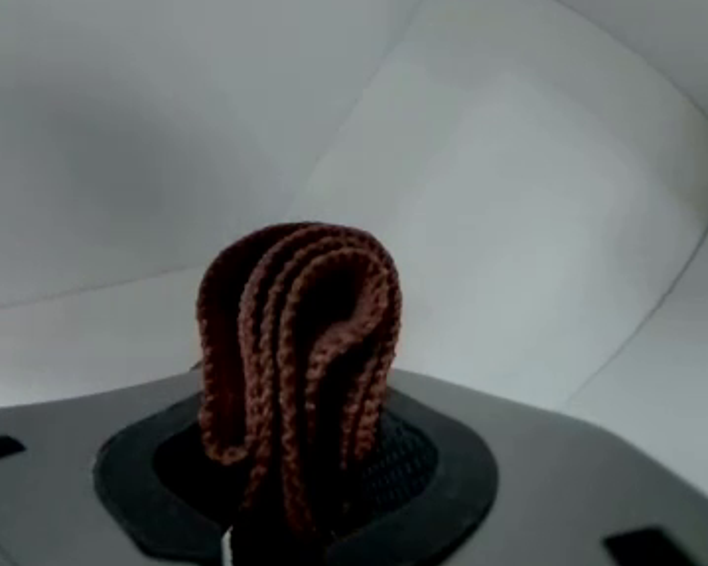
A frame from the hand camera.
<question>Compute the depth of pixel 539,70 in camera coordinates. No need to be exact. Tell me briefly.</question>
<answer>The camera is separated from pixel 539,70 by 15 cm.</answer>
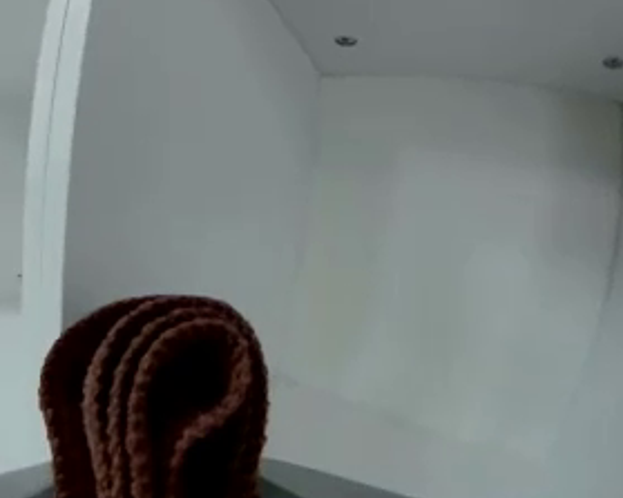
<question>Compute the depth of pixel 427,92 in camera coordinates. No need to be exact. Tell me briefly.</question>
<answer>The camera is separated from pixel 427,92 by 28 cm.</answer>
